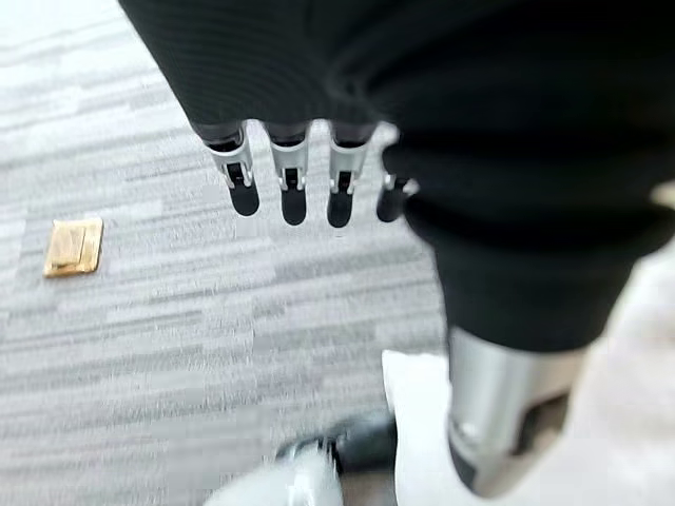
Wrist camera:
For the point at x=174, y=382 versus the point at x=187, y=106, the deeper object is the point at x=174, y=382.
In this image, the depth of the point at x=316, y=298 is roughly 56.2 cm.
The camera's distance to the point at x=34, y=211 is greater than its distance to the point at x=521, y=368 by 56.2 cm.
The point at x=560, y=332 appears at a camera distance of 7.5 cm.
The point at x=199, y=84 sits 7.4 cm from the camera.
The actual distance between the point at x=174, y=382 and the point at x=34, y=211 is close to 46.9 cm.
